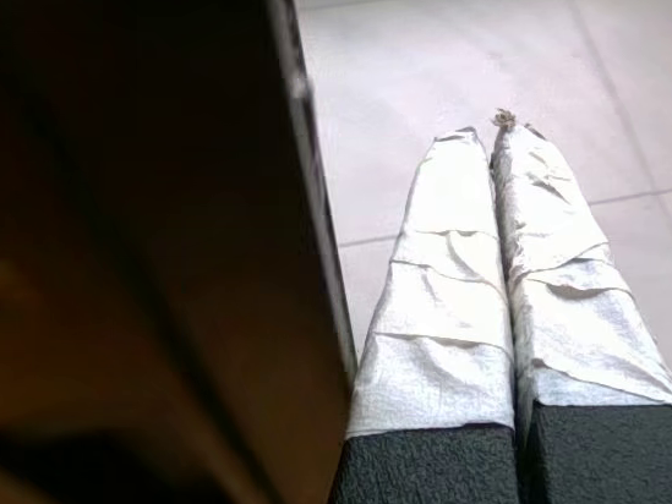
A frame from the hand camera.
How far off is pixel [529, 88] from whoever took this picture?
A: 4.8 ft
B: 7.3 ft
C: 2.1 ft
D: 3.2 ft
Answer: A
Estimate how far from the lens pixel [458, 53] is.
A: 2.5 ft
B: 1.8 ft
C: 5.0 ft
D: 3.5 ft
Answer: C
Depth estimate for pixel [371, 81], please.
A: 2.6 ft
B: 0.7 ft
C: 5.0 ft
D: 1.4 ft
Answer: C
is the camera less than 7 ft away from pixel [409, 10]
A: Yes
B: No
Answer: A
Next, the distance between pixel [458, 53] and pixel [371, 81].
A: 1.2 ft
B: 0.6 ft
Answer: B
How much distance separates the camera from pixel [580, 97]?
A: 4.8 ft
B: 7.2 ft
Answer: A
